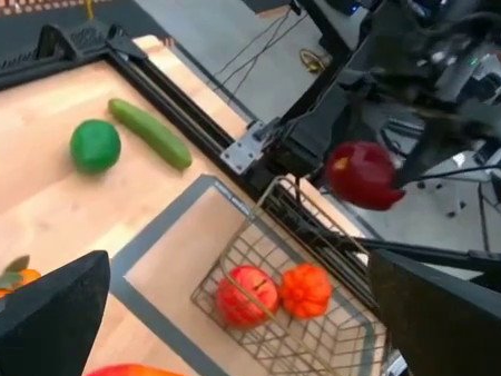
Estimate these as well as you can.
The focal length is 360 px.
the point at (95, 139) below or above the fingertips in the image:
above
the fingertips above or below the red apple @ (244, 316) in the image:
above
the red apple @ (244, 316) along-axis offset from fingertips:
0.28m
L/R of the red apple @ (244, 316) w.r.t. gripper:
right
